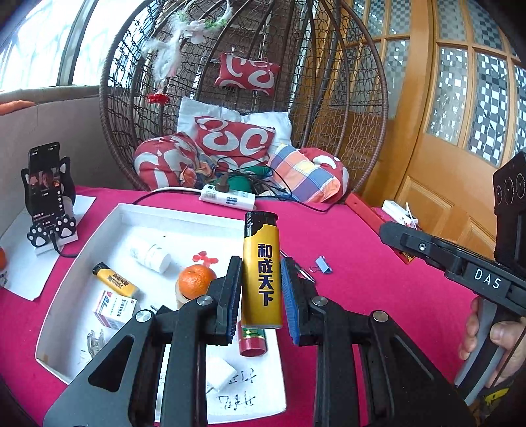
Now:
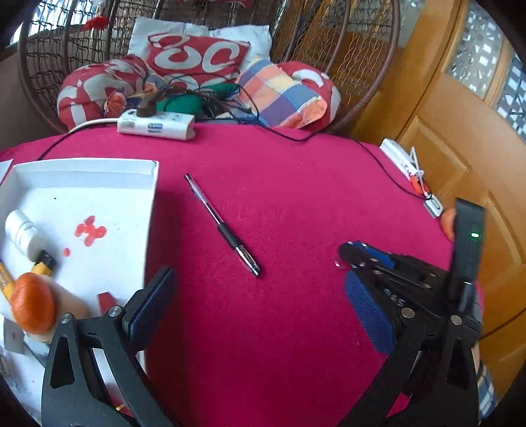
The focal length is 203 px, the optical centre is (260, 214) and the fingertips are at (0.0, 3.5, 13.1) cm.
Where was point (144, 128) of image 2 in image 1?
[223, 200]
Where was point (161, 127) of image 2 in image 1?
[236, 200]
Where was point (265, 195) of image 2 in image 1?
[309, 246]
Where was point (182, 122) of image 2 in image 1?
[249, 198]
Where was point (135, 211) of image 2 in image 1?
[234, 250]
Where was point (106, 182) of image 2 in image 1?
[209, 231]
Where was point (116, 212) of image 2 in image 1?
[221, 250]
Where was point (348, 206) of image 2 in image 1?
[366, 259]
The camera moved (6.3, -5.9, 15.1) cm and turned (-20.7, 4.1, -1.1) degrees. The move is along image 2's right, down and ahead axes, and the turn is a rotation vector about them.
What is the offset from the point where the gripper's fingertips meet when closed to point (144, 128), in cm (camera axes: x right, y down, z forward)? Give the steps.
Same point in image 1: (223, 200)
Lens distortion: too large to triangulate
Depth by eye ≈ 24.8 cm
Right of the camera ≈ -17.5 cm
Down from the camera ≈ -13.0 cm
From the fingertips = (right, down, depth) - fingertips = (-17.5, -13.0, 24.8) - (0.0, 3.5, 13.1) = (-17.5, -16.5, 11.7) cm
If I closed now, would that point be between the fingertips? no
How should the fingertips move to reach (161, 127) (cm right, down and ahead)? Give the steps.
Same point in image 1: (236, 200)
Lens distortion: too large to triangulate
Depth by eye ≈ 25.4 cm
Right of the camera ≈ -14.6 cm
Down from the camera ≈ -13.0 cm
From the fingertips = (right, down, depth) - fingertips = (-14.6, -13.0, 25.4) - (0.0, 3.5, 13.1) = (-14.6, -16.5, 12.3) cm
If I closed now, would that point be between the fingertips? no
